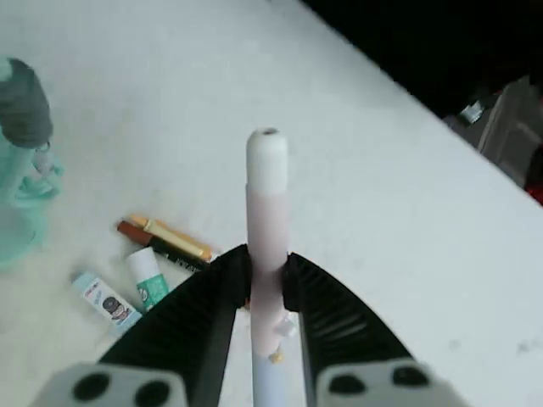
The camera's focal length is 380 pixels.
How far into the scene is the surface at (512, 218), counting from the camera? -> 41.0 cm
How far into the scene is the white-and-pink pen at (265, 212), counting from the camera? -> 12.5 cm
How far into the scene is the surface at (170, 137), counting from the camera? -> 31.0 cm
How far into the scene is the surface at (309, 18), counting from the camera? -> 37.9 cm
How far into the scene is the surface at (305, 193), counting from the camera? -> 33.8 cm
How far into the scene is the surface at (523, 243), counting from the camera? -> 40.7 cm
